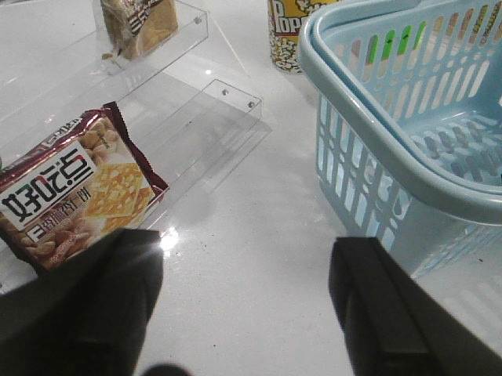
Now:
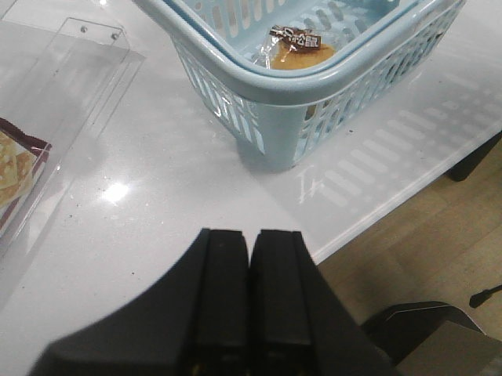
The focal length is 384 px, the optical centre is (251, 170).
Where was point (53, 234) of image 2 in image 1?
hidden
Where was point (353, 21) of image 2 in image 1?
[493, 146]
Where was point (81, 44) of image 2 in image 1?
[218, 104]
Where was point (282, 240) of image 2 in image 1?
on the gripper
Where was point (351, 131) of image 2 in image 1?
[480, 261]
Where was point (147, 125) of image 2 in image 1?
[261, 193]
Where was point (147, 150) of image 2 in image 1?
[256, 218]
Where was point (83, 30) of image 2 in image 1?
[224, 93]
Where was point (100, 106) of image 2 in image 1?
[220, 163]
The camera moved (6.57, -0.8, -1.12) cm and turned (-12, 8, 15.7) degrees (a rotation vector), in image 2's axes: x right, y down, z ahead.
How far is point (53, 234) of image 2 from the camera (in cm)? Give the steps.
In image 1: hidden, so can't triangulate
Estimated depth ≈ 39.3 cm
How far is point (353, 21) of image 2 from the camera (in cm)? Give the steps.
In image 1: (493, 146)
Lens distortion: small
Without the rotation = (493, 146) rotated by (12, -8, -15.7) degrees = (409, 11)
Disparity in x = 409 - 353 = 56 px
Pixels from centre = 409 - 251 = 158 px
Depth = (focal length * move right - pixels from centre * move ahead) / disparity = (384 * 6.57 - 158 * (-1.12)) / 56 = (2522.88 - (-176.96)) / 56 = 2699.84 / 56 = 48.2 cm
